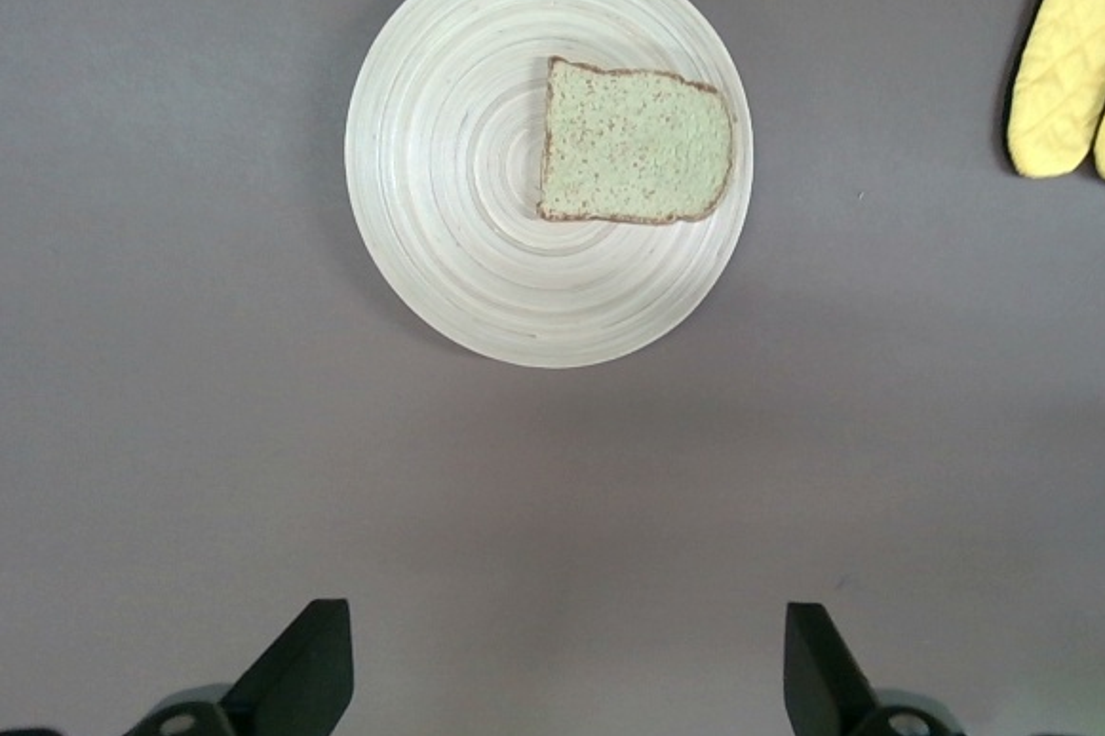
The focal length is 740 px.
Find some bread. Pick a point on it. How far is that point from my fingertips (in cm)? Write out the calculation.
Where the fingertips would meet: pixel (568, 646), depth ≈ 16.4 cm
Bread: pixel (636, 139), depth ≈ 54.8 cm
Forward = object depth - fingertip depth = 54.8 - 16.4 = 38.4 cm
Right of the fingertips ≈ 2.6 cm
Down from the fingertips ≈ -23.2 cm
Total distance = √(forward² + right² + down²) = √(38.4² + 2.6² + (-23.2)²) = 44.9 cm
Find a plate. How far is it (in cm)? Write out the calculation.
Position in the image: (445, 122)
Opposite edges: (347, 154), (752, 154)
Size in pixels = 752 - 347 = 405 px
Physical size ≈ 29.7 cm
Distance from the camera = focal length × physical size / size in pixels = 740 × 29.7 / 405 = 54.3 cm
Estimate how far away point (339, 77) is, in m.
0.526
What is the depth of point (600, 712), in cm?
70.1
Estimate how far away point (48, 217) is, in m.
0.499
